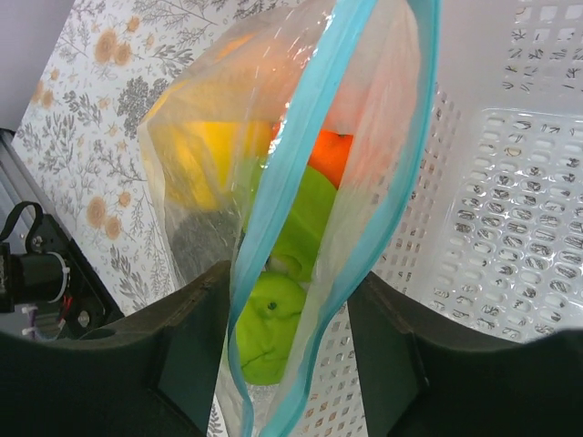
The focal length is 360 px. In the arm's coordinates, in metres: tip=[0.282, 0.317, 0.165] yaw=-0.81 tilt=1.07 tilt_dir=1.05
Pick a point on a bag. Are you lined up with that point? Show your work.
Bag: at (329, 161)
Spot straight below the gripper: (379, 268)
Error right in the picture ≈ -0.001 m
Error up in the picture ≈ 0.059 m
Picture right, in the arm's axes = (cos(yaw), sin(yaw)) = (cos(-0.81), sin(-0.81)) = (0.689, -0.724)
Picture up, in the arm's axes = (-sin(yaw), cos(yaw)) = (0.724, 0.689)
Move = error right × picture right + error up × picture up = -0.001 × (0.689, -0.724) + 0.059 × (0.724, 0.689) = (0.042, 0.041) m
New position = tip + move = (0.282, 0.317) + (0.042, 0.041) = (0.324, 0.358) m
Distance to move = √(0.042² + 0.041²) = 0.059 m
Lined up (within 0.02 m)? 0.059 ≥ 0.02, so no
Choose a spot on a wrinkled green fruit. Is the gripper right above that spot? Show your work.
Wrinkled green fruit: at (268, 322)
Spot straight below the gripper: (379, 268)
Error right in the picture ≈ -0.037 m
Error up in the picture ≈ -0.031 m
Picture right, in the arm's axes = (cos(yaw), sin(yaw)) = (cos(-0.81), sin(-0.81)) = (0.689, -0.724)
Picture up, in the arm's axes = (-sin(yaw), cos(yaw)) = (0.724, 0.689)
Move = error right × picture right + error up × picture up = -0.037 × (0.689, -0.724) + (-0.031) × (0.724, 0.689) = (-0.048, 0.005) m
New position = tip + move = (0.282, 0.317) + (-0.048, 0.005) = (0.234, 0.322) m
Distance to move = √((-0.048)² + 0.005²) = 0.048 m
Lined up (within 0.02 m)? 0.048 ≥ 0.02, so no
